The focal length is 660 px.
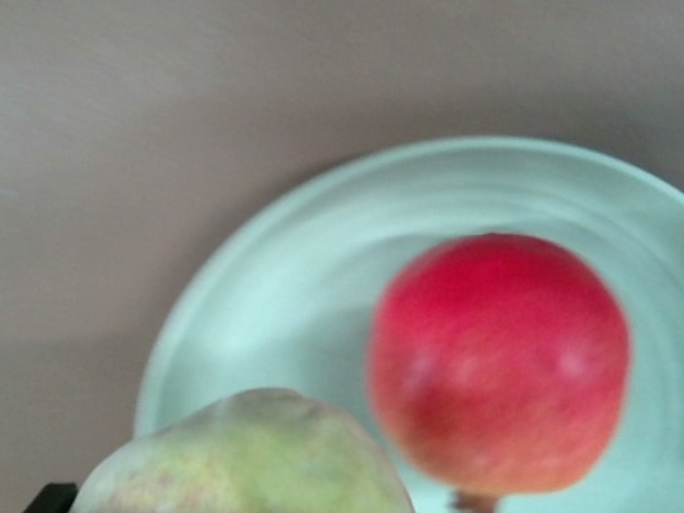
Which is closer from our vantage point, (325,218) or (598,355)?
(598,355)

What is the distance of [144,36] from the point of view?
0.706 ft

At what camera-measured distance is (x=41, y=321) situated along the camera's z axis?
23.4 centimetres

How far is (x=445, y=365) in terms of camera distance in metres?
0.188

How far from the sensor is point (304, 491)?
0.127m

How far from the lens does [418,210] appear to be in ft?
0.733

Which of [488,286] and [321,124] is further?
[321,124]

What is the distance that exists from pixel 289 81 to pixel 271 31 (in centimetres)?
1.7

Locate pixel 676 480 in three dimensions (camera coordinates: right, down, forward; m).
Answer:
(0.126, 0.084, 0.252)

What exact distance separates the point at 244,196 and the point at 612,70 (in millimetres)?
131

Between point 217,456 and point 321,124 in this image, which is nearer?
point 217,456

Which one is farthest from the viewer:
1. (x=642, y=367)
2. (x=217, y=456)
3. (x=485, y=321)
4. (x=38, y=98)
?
(x=642, y=367)

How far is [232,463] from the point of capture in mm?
128

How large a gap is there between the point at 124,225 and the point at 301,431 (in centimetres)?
12.3

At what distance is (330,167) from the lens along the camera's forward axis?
22.8 cm

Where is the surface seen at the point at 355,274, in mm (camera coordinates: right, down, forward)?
(4, 6, 230)

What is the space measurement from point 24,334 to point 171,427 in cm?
12.4

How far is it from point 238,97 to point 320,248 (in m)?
0.058

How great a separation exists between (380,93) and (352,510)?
0.464 ft

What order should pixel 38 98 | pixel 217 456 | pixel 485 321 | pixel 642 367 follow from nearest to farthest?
pixel 217 456 → pixel 485 321 → pixel 38 98 → pixel 642 367

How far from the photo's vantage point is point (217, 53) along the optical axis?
0.713ft

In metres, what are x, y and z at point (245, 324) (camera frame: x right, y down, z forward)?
(-0.034, 0.024, 0.229)

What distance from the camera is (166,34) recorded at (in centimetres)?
21.5
